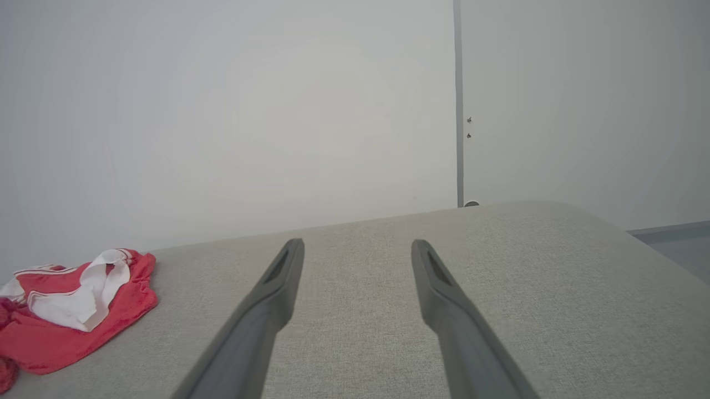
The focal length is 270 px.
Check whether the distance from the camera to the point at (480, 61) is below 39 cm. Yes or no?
no

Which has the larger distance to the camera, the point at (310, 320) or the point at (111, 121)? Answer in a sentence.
Between the point at (310, 320) and the point at (111, 121), the more distant from the lens is the point at (111, 121).

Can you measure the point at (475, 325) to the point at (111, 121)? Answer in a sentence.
The real-world distance between the point at (475, 325) and the point at (111, 121) is approximately 86.2 cm.

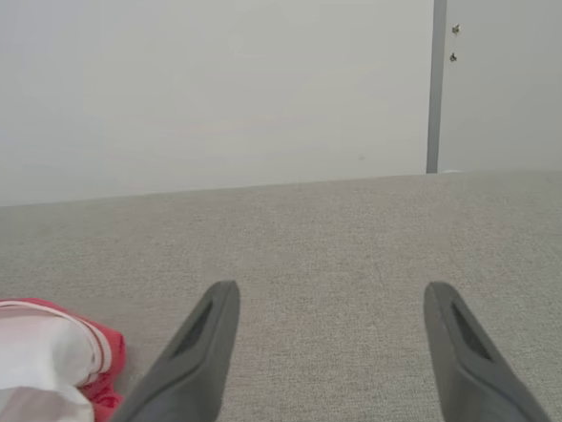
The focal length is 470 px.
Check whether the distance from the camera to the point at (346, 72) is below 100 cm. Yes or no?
yes

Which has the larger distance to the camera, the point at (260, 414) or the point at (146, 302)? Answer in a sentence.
Between the point at (260, 414) and the point at (146, 302), the more distant from the lens is the point at (146, 302).

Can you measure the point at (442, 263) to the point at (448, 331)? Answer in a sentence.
The real-world distance between the point at (442, 263) and the point at (448, 331) is approximately 26.2 cm.

